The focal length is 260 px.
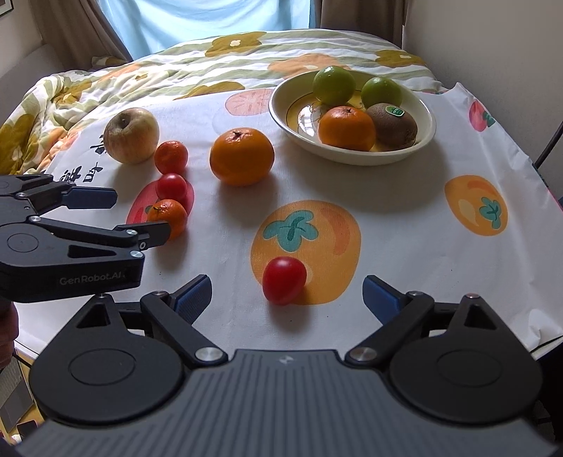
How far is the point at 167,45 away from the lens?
1.27 m

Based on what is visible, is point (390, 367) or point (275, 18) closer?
point (390, 367)

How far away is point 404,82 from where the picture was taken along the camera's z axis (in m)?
0.70

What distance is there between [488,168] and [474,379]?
0.32 m

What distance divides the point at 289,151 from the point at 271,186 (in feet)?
0.18

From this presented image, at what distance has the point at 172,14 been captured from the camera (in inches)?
43.79

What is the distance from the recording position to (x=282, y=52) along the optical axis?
89.3 cm

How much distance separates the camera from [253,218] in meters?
0.23

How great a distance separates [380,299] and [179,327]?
8.5 cm

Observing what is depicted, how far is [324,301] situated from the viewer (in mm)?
186

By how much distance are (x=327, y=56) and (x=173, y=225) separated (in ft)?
3.06

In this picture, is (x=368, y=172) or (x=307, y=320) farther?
(x=368, y=172)

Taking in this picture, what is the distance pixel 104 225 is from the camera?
0.24 meters

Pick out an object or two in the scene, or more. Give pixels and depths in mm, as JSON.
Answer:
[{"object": "tomato", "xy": [284, 280], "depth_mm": 174}]

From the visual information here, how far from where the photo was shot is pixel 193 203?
246 millimetres

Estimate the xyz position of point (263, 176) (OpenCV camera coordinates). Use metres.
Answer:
(-0.020, -0.038, 0.242)

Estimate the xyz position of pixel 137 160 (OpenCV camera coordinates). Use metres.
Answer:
(-0.176, -0.068, 0.274)

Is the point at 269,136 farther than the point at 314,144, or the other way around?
the point at 269,136
